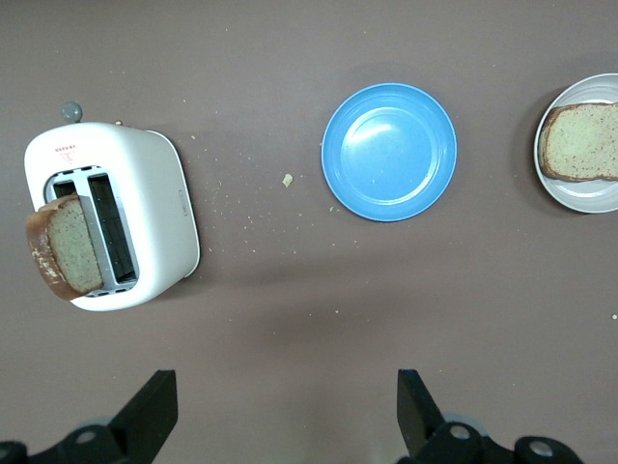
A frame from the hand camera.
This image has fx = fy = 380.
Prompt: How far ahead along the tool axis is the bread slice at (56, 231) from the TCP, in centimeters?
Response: Around 22.1 cm to go.

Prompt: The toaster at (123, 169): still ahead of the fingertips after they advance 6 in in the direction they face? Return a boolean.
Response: true

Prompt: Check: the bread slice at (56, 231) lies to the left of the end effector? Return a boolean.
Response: true

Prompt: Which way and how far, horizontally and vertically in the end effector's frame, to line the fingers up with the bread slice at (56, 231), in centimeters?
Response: It's 25.3 cm left and 4.8 cm up.

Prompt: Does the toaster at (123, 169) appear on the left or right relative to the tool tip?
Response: left

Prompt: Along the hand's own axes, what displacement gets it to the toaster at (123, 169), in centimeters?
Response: Move 20.5 cm left, 11.4 cm up and 26.9 cm forward.

